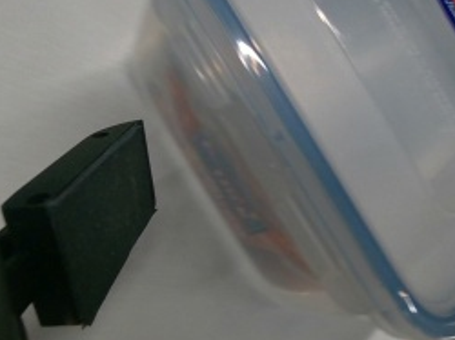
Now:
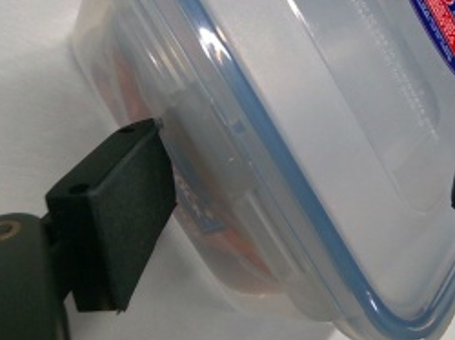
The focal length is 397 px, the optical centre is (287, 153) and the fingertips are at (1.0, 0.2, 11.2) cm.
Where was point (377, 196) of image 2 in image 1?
[411, 199]
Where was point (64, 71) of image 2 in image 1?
[123, 88]
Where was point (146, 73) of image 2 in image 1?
[195, 88]
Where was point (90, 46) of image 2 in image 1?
[145, 65]
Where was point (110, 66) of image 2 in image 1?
[163, 82]
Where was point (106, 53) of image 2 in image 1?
[160, 71]
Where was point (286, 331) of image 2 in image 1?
[329, 328]
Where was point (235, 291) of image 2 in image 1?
[279, 289]
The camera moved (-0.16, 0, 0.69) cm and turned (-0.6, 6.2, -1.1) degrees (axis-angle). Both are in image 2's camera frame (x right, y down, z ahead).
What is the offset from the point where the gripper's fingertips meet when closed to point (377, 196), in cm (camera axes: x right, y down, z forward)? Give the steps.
Match in image 1: (411, 199)
Lens distortion: small
Without the rotation = (411, 199) rotated by (0.6, -6.2, 1.1) degrees = (364, 196)
Shift in x = 364 − 377 = -13 px
Pixels from centre = 364 − 287 = 77 px
Depth = (focal length × move right − pixels from centre × move ahead) / shift = (397 × (-0.16) − 77 × 0.69) / (-13) = (-63.52 − 53.13) / (-13) = -116.65 / (-13) = 9.0 cm
Right of the camera = (x − centre x) × depth / focal length = (377 − 287) × 9.0 / 397 = 2.0 cm
Down from the camera = (y − centre y) × depth / focal length = (196 − 153) × 9.0 / 397 = 1.0 cm
Offset = (right, down, depth) − fingertips = (2.0, 1.0, 9.0) − (1.0, 0.2, 11.2) = (1.0, 0.8, -2.2) cm
Between the fingers? yes
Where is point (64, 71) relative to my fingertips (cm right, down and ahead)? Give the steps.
Match in image 1: (123, 88)
Lens distortion: small
Without the rotation = (123, 88) rotated by (0.6, -6.2, 1.1) degrees = (71, 76)
Shift in x = 71 − 64 = 7 px, too small to triangulate
Estimated depth ≈ 12.2 cm
Right of the camera = (x − centre x) × depth / focal length = (64 − 287) × 12.2 / 397 = -6.9 cm
Down from the camera = (y − centre y) × depth / focal length = (71 − 153) × 12.2 / 397 = -2.5 cm
Offset = (right, down, depth) − fingertips = (-6.9, -2.5, 12.2) − (1.0, 0.2, 11.2) = (-7.9, -2.7, 1.0) cm
Between the fingers? no
